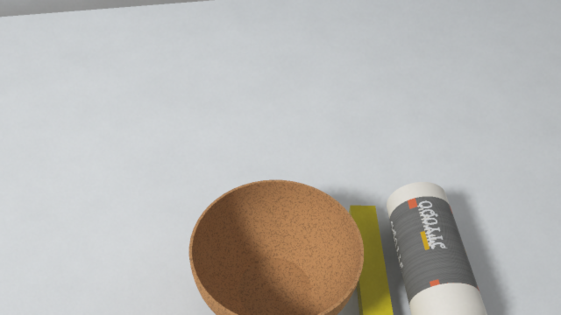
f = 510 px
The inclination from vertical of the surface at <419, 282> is 36°.
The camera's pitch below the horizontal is 45°.
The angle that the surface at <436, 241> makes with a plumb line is 82°.
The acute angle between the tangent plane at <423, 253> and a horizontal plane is 33°.
